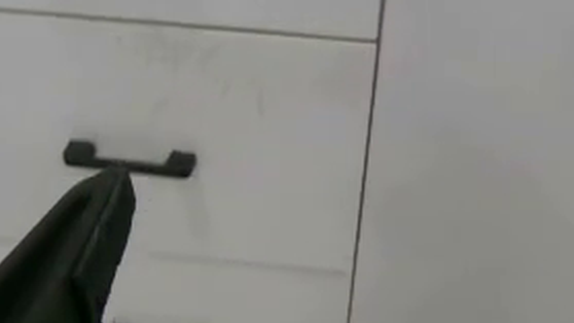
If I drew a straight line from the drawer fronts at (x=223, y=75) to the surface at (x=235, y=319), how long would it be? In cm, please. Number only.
25.2
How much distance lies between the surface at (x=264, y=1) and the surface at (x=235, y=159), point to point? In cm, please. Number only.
13.0
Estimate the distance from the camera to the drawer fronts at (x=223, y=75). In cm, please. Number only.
50.1
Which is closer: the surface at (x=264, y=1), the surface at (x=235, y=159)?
surface at (x=264, y=1)
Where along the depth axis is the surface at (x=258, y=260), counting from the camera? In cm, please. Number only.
59.2
